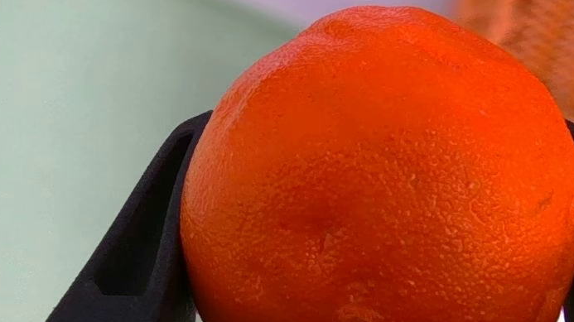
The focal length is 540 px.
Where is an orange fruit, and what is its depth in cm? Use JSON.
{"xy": [387, 206], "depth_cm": 7.1}
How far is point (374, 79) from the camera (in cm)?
7.7
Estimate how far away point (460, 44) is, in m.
0.085
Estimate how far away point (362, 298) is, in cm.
7.1
